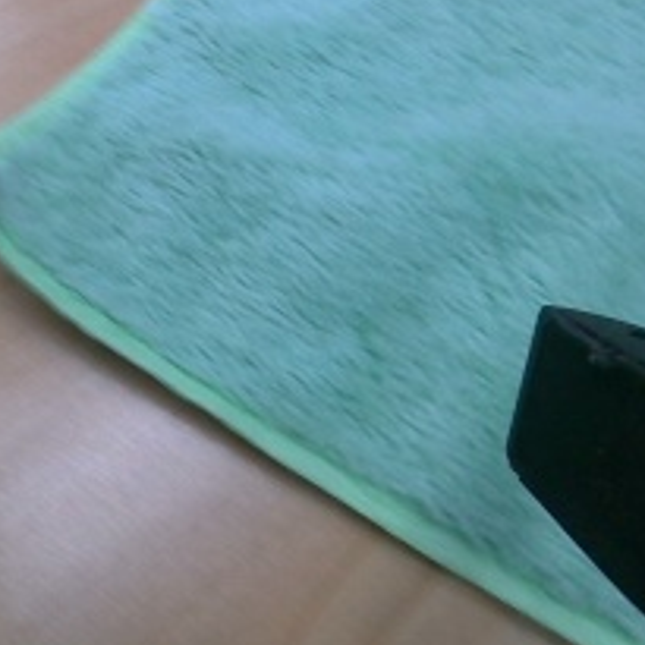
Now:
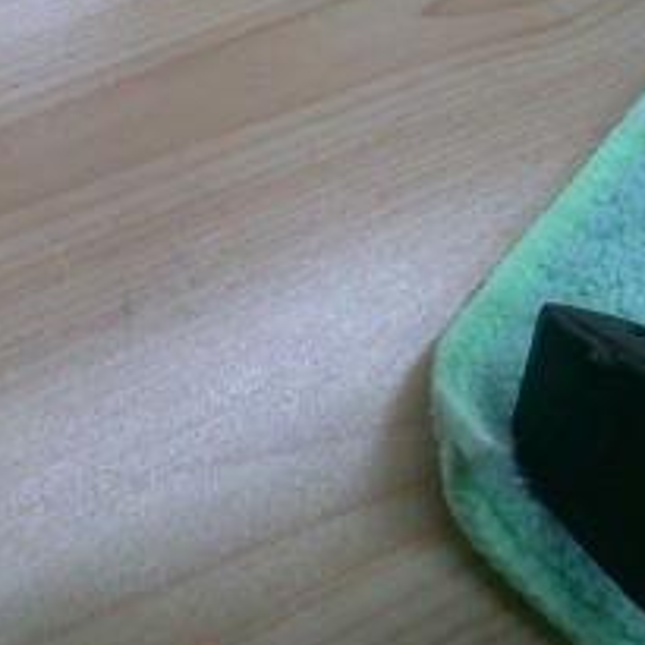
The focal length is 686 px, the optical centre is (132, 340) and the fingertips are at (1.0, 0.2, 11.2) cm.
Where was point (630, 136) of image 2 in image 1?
[140, 28]
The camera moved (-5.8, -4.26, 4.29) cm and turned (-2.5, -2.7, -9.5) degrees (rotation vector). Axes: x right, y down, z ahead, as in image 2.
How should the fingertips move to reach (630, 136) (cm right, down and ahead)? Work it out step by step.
In image 1: (140, 28)
Lens distortion: small
Corrected for the turn = (140, 28) rotated by (2.5, 2.7, 9.5) degrees = (228, -1)
Shift in x = 228 - 630 = -402 px
Pixels from centre = 228 - 132 = 96 px
Depth = (focal length * move right - pixels from centre * move ahead) / shift = (686 * (-5.8) - 96 * 4.29) / (-402) = (-3978.8 - 411.84) / (-402) = -4390.64 / (-402) = 10.9 cm
Right of the camera = (x - centre x) * depth / focal length = (630 - 132) * 10.9 / 686 = 7.9 cm
Down from the camera = (y - centre y) * depth / focal length = (136 - 340) * 10.9 / 686 = -3.2 cm
From the fingertips = (right, down, depth) - fingertips = (7.9, -3.2, 10.9) - (1.0, 0.2, 11.2) = (6.9, -3.4, -0.3) cm
Between the fingers? no
